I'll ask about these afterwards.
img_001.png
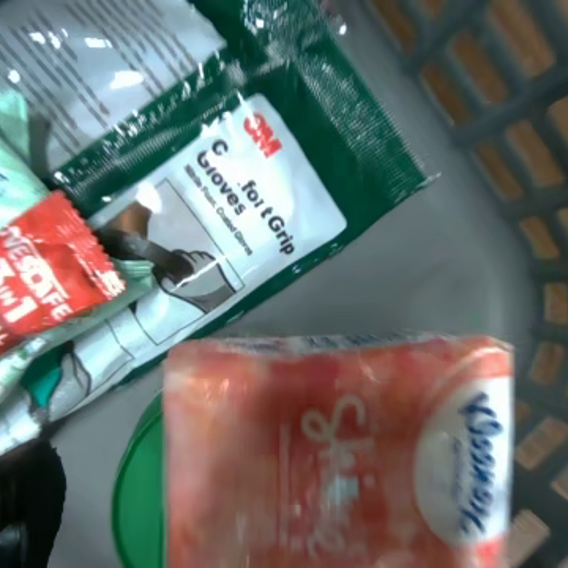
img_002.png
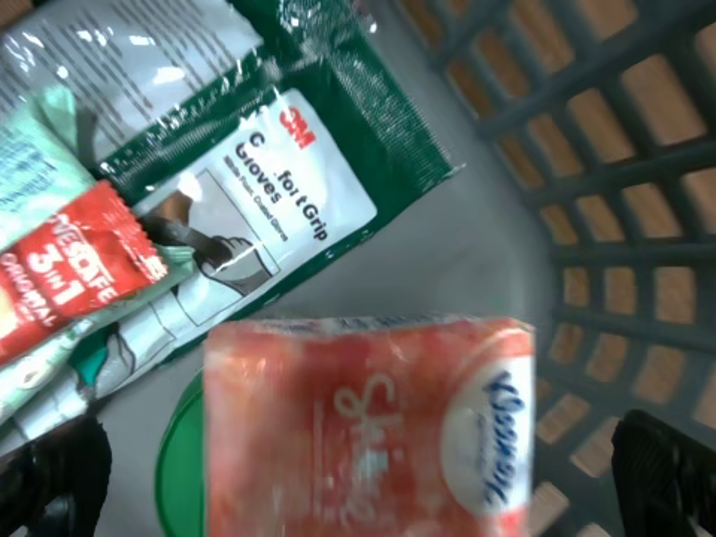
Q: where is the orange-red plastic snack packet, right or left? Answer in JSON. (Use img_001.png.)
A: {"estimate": "left"}
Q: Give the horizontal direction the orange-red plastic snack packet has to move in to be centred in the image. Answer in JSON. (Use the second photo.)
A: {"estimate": "right"}
